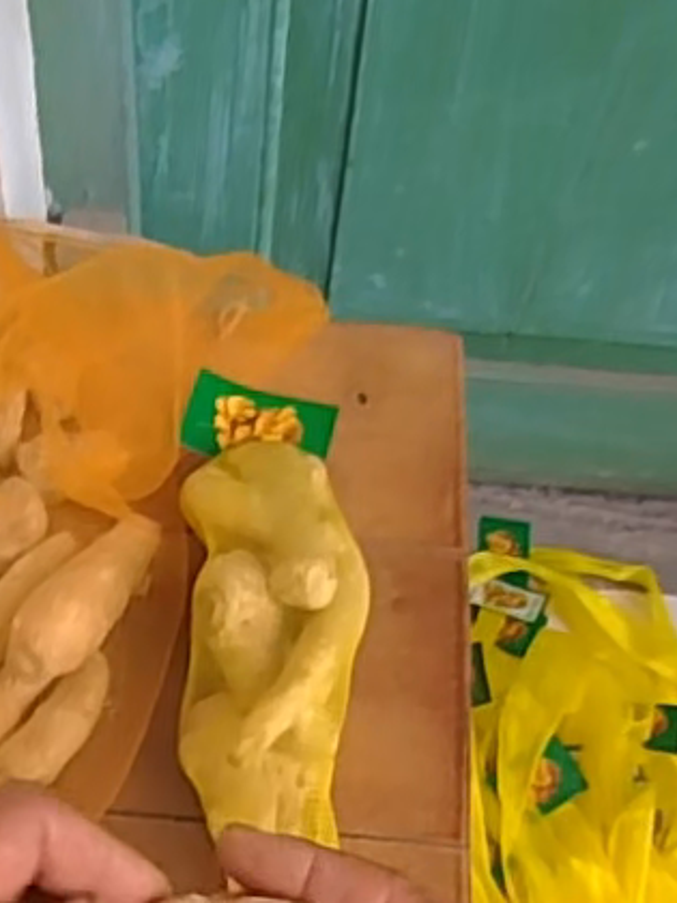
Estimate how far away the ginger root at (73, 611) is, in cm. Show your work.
Opposite edges: (13, 673), (160, 526)
Actual size ≈ 7.5 cm
Size in pixels = √((160 - 13)² + (673 - 526)²) = 208 px
Focal length ≈ 1230 px
Distance = focal length × actual size / size in pixels = 1230 × 7.5 / 208 = 44.4 cm
